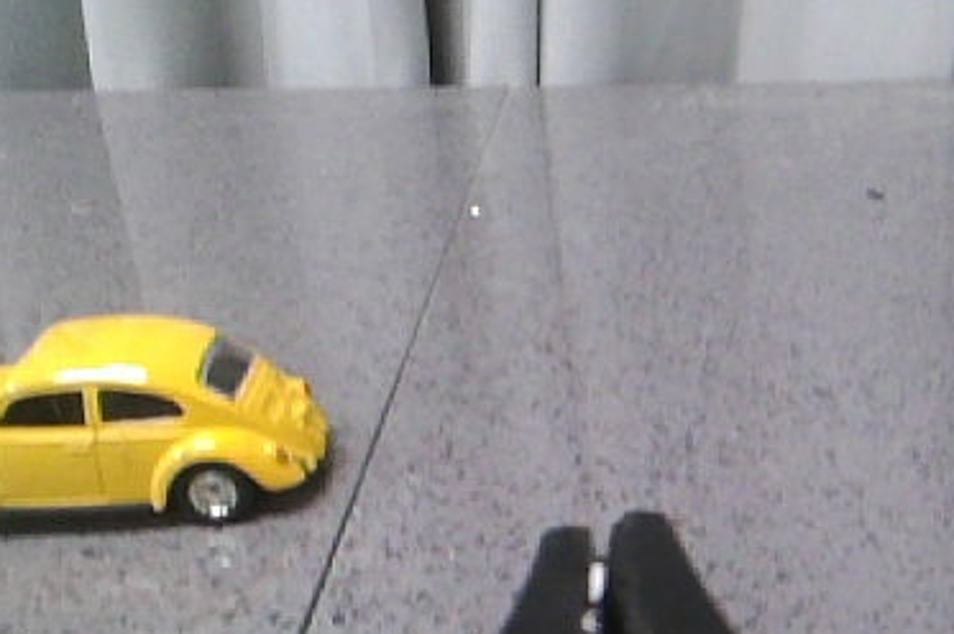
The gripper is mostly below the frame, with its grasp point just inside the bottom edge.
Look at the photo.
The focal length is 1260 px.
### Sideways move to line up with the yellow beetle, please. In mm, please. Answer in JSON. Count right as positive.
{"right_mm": -114}

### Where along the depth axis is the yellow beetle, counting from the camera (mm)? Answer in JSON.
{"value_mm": 295}

